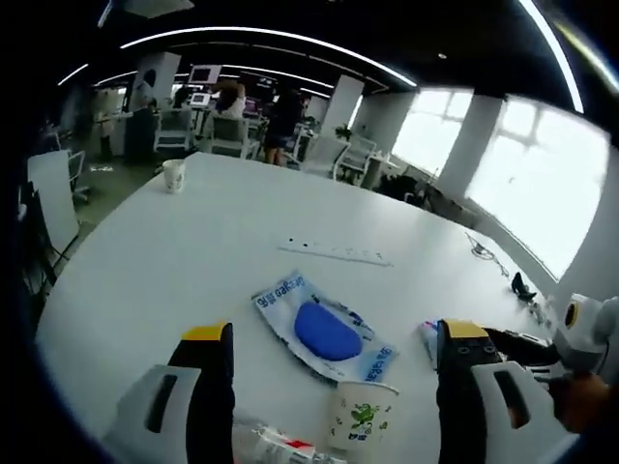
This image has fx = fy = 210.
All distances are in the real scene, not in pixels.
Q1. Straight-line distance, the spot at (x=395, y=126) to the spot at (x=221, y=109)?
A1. 3.84 m

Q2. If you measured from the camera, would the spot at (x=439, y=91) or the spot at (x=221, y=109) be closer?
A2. The spot at (x=221, y=109)

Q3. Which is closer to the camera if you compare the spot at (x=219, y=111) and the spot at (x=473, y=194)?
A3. The spot at (x=219, y=111)

